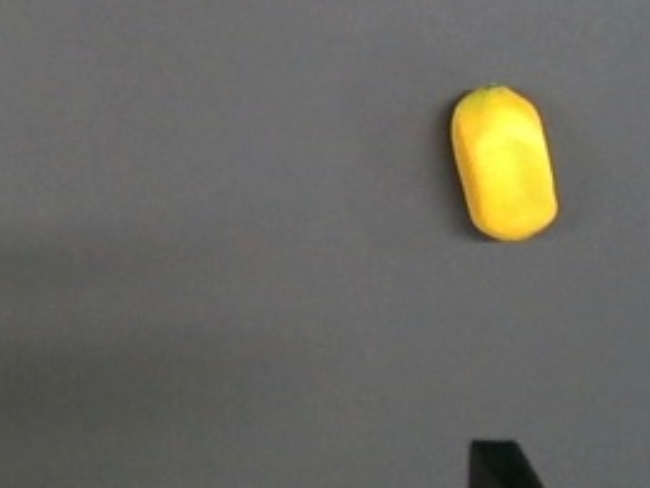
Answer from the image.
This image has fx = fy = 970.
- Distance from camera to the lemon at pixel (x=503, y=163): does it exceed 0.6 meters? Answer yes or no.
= No
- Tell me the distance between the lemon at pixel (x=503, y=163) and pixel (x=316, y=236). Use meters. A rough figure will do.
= 0.11
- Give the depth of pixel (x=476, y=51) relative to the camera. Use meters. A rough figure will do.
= 0.52
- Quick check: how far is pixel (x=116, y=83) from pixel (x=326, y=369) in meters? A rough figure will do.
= 0.20
